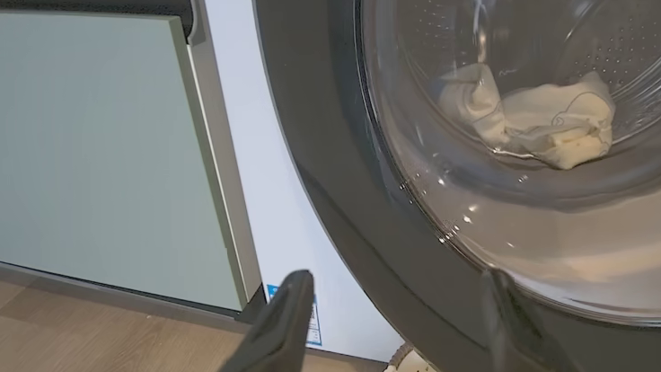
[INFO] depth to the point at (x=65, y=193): 59.9 centimeters
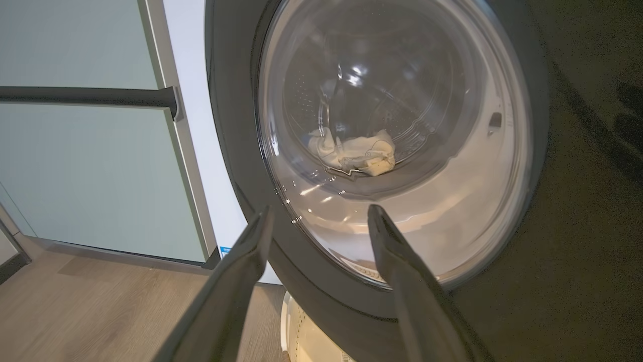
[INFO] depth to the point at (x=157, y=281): 67.4 centimeters
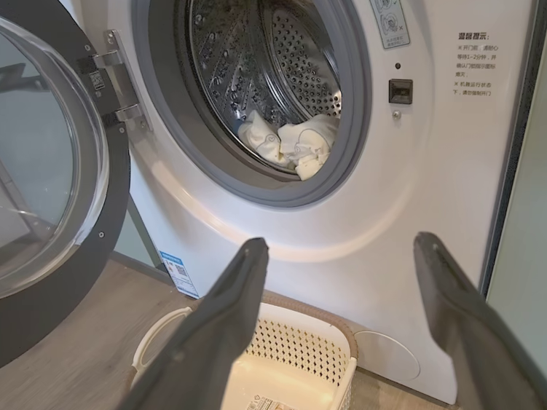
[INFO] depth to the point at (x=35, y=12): 43.9 centimeters
